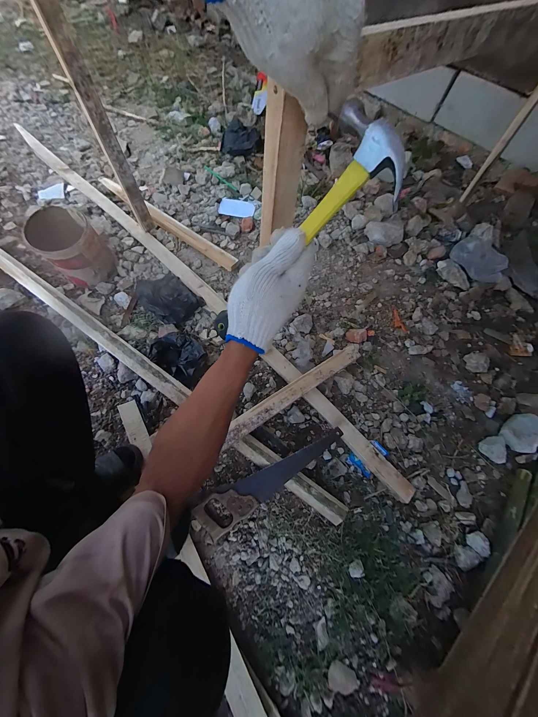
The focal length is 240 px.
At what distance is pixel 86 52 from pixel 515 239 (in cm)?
264.2

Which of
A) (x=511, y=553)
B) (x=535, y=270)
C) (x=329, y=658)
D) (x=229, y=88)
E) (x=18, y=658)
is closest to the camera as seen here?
(x=18, y=658)

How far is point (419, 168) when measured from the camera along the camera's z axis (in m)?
1.23

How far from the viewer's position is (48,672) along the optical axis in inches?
6.27

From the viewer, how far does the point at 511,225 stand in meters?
1.12

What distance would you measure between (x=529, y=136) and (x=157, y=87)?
1.93 metres

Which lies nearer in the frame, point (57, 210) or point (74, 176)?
point (57, 210)

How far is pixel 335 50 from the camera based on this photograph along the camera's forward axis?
19.0cm

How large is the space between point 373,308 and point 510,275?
2.041 feet

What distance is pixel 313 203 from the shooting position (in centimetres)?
108.1

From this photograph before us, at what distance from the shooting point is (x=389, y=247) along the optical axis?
1.05 m

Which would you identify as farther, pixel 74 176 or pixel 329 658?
pixel 74 176

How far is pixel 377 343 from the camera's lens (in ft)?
2.86

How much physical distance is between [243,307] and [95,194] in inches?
46.23

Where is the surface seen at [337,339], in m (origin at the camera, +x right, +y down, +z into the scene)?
(0.245, -0.067, 0.870)

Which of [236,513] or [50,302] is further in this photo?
[50,302]

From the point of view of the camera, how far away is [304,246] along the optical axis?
0.862 feet

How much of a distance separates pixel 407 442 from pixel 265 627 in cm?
58.4

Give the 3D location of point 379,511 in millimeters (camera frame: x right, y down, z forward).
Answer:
(296, 408, 654)

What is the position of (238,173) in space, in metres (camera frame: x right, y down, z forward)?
(-0.144, -0.870, 1.152)

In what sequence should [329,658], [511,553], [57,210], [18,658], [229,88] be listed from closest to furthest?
[18,658], [329,658], [511,553], [57,210], [229,88]

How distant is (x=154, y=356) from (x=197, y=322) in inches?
7.67

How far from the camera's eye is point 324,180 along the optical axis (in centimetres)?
118.2
